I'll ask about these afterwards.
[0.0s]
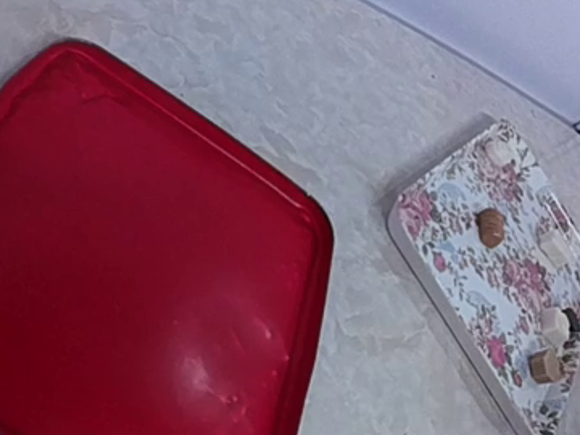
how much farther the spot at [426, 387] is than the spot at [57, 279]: 112 millimetres
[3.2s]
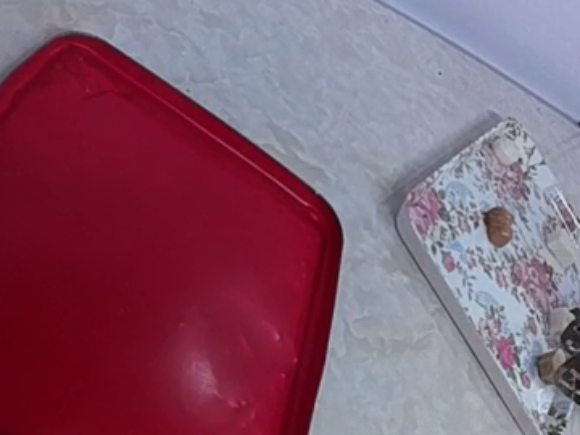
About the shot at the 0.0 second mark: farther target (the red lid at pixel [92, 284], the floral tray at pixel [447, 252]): the floral tray
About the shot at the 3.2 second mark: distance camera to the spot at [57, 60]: 254 millimetres
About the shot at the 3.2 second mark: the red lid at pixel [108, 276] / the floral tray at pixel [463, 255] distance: 265 millimetres
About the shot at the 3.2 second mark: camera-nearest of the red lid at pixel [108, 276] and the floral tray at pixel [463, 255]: the red lid
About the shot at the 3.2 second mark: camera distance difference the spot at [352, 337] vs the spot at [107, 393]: 96 millimetres
